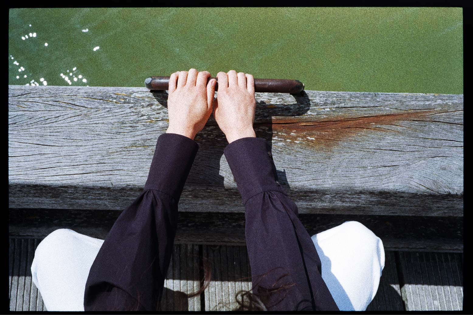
whats closer to the camera the white trousers near (331, 247) or the puffed sleeve near (143, 235)
=> The puffed sleeve
In the actual world, the puffed sleeve near (143, 235) is how far from the white trousers near (331, 247), in cm?
=> 35.2 cm
